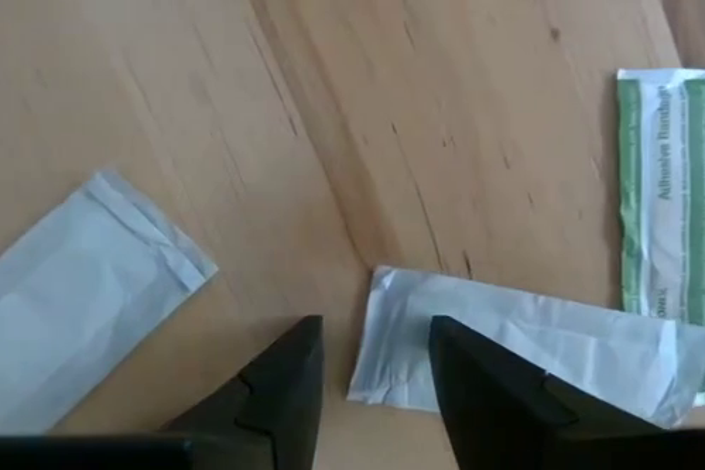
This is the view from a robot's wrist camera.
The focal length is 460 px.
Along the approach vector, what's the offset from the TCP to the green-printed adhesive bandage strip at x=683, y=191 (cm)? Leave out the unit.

1.3

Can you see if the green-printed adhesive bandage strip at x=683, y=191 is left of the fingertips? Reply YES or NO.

NO

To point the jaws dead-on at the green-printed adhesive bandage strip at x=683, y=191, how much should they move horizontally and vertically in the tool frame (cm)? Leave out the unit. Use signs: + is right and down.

(7.3, -3.1)

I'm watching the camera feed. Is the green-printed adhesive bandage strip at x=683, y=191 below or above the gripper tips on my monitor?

above

